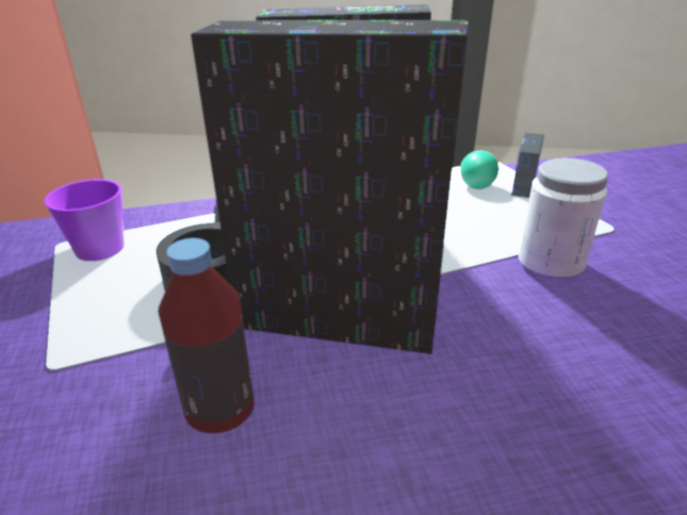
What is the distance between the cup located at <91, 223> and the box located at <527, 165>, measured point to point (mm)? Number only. 591
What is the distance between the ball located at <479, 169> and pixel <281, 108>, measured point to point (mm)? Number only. 452
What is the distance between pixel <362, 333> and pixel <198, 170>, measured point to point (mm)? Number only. 2437
